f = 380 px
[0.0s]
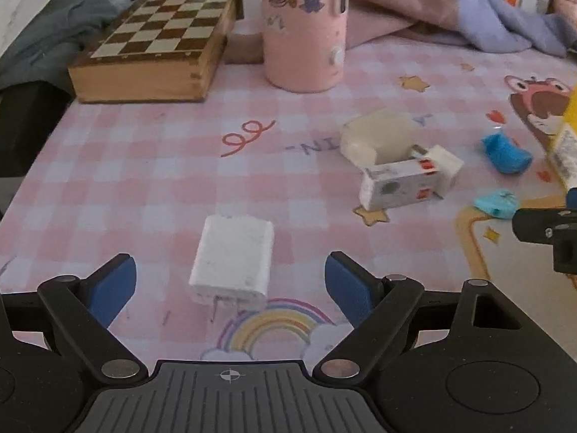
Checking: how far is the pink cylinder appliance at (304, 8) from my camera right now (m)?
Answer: It's 0.308 m away.
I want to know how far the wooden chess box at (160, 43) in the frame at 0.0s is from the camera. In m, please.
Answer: About 0.372 m.
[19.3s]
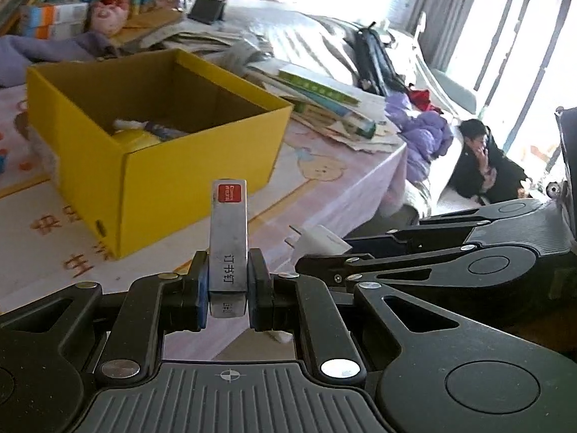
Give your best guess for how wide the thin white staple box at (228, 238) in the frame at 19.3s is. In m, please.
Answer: Just about 0.014 m.
